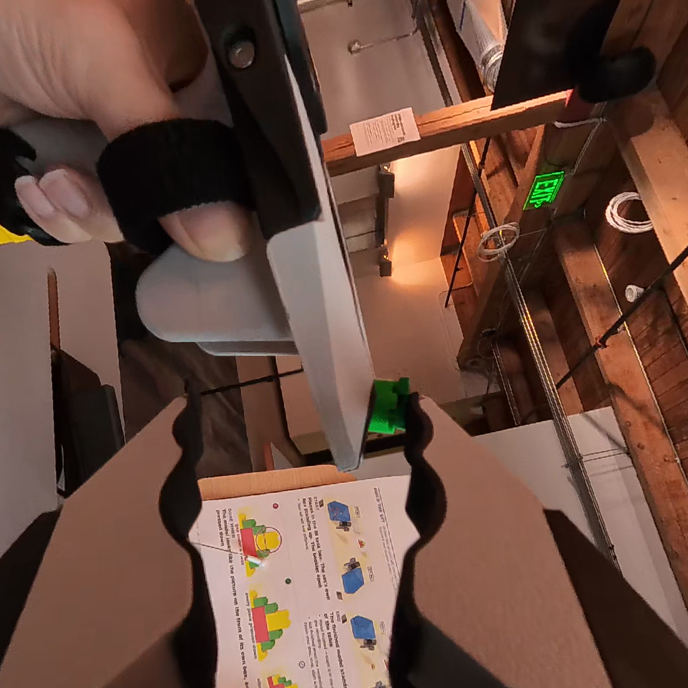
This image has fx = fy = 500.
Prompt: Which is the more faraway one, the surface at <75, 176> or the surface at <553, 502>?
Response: the surface at <553, 502>

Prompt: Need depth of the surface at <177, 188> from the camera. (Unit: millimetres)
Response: 126 millimetres

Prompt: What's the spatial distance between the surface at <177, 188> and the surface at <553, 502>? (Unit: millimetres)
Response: 4966 millimetres

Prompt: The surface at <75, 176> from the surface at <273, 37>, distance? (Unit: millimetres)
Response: 74 millimetres

